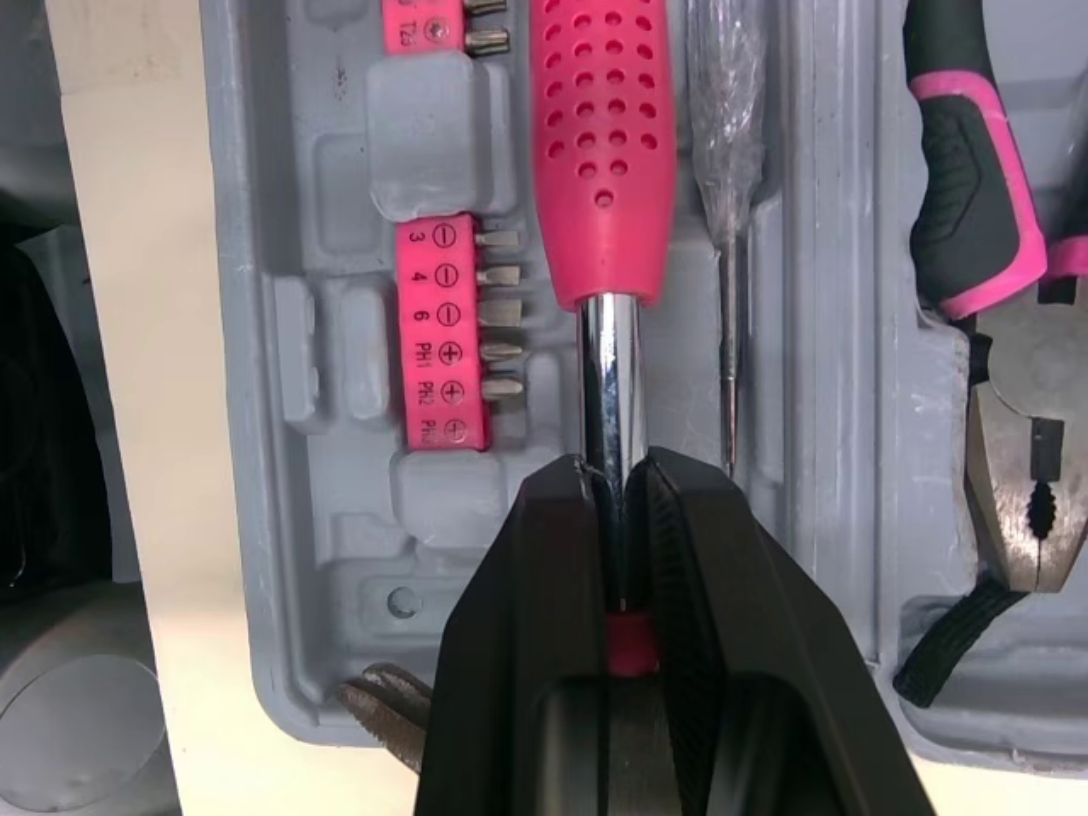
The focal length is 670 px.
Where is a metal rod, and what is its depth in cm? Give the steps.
Position in the image: (614, 420)
Endpoints: (609, 294), (621, 607)
Size in pixels = sqrt((621 - 609)^2 + (607 - 294)^2) = 313 px
Actual size: about 4.4 cm
Depth = focal length * actual size / size in pixels = 670 * 4.4 / 313 = 9.4 cm
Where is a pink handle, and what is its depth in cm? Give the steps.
Position in the image: (602, 77)
Endpoints: (534, 155), (673, 149)
Size in pixels = sqrt((673 - 534)^2 + (155 - 149)^2) = 139 px
Actual size: about 2.1 cm
Depth = focal length * actual size / size in pixels = 670 * 2.1 / 139 = 10.1 cm
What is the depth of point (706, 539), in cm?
7.0
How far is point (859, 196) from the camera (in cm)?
12.2
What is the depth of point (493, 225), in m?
0.138
